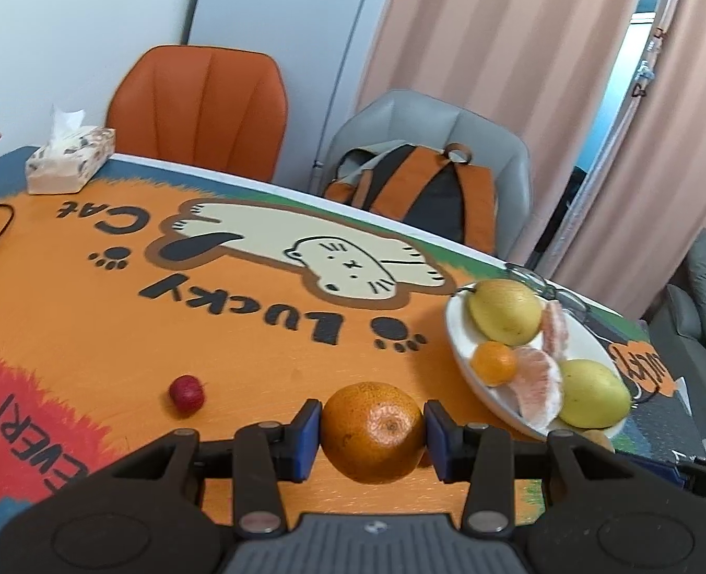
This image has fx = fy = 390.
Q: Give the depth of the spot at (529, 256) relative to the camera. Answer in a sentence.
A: The range from the camera to the spot at (529, 256) is 172.1 cm.
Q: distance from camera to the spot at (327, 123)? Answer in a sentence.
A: The spot at (327, 123) appears at a camera distance of 103.9 cm.
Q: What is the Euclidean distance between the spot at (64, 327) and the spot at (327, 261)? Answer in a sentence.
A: The real-world distance between the spot at (64, 327) and the spot at (327, 261) is approximately 27.0 cm.
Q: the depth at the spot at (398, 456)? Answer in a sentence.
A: In this image, the depth of the spot at (398, 456) is roughly 12.6 cm.
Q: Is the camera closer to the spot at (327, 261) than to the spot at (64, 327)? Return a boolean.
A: false
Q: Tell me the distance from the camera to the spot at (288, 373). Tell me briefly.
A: The spot at (288, 373) is at a depth of 28.0 cm.
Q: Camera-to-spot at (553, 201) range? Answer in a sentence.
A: The distance from the camera to the spot at (553, 201) is 151.8 cm.
